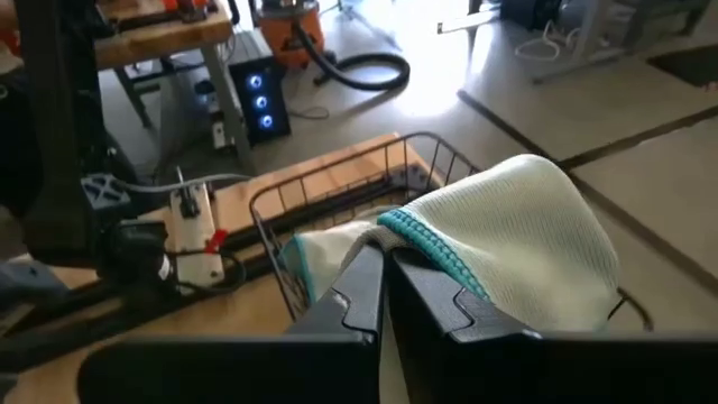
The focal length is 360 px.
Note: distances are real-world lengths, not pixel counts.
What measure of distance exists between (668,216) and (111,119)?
3.013m

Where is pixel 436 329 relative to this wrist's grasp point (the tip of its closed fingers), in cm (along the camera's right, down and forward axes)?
(0.3, 0.4, -4.6)

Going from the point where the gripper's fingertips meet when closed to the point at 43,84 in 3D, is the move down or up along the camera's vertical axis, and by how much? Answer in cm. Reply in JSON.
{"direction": "up", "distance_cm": 11.3}

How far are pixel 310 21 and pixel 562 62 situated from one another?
1.861m

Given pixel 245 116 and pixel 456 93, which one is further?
pixel 456 93

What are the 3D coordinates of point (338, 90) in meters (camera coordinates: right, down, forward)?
(-0.133, -0.779, 2.581)

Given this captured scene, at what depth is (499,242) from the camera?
113 millimetres

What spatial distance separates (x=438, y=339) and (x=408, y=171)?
1.554 ft

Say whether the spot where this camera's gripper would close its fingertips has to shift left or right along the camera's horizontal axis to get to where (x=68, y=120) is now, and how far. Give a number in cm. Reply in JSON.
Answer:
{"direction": "left", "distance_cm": 25.0}

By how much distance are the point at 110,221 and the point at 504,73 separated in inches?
107.89

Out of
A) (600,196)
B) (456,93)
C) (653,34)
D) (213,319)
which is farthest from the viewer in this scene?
(653,34)

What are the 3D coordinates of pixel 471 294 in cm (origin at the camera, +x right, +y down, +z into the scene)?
(2.3, 1.9, 7.2)

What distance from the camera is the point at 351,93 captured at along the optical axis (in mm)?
2538

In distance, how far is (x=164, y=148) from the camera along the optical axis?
6.506 ft

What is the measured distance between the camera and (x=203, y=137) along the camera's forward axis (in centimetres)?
200.8

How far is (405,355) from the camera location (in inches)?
3.30

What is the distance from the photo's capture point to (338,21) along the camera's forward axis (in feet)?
11.910

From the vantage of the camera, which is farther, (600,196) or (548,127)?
(548,127)

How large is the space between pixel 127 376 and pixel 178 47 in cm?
145.5

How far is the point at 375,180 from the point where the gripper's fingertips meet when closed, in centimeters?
41.9

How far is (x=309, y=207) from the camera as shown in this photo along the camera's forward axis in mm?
502

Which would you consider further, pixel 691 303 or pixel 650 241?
pixel 650 241

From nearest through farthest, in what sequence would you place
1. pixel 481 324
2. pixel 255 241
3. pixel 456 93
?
pixel 481 324, pixel 255 241, pixel 456 93

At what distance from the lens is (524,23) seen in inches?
122.61

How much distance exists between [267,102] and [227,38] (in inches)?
30.47

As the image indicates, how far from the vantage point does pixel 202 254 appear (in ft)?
1.431

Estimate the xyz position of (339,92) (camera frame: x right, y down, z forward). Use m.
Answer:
(-0.125, -0.758, 2.565)
